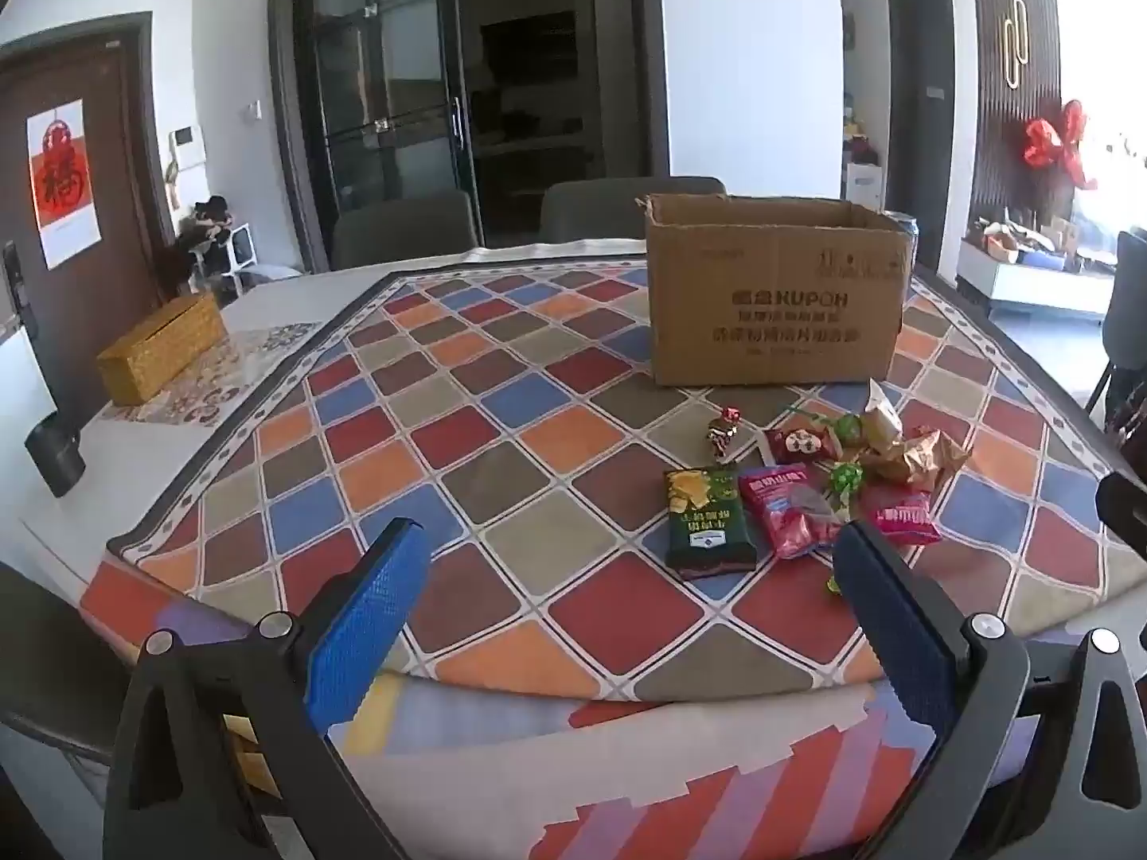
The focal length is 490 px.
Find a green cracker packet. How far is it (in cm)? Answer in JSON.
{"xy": [709, 540], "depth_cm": 27.1}
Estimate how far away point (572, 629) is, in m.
0.25
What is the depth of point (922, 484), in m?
0.29
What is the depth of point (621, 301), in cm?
63.5
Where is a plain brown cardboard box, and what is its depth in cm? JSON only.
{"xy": [762, 289], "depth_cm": 38.8}
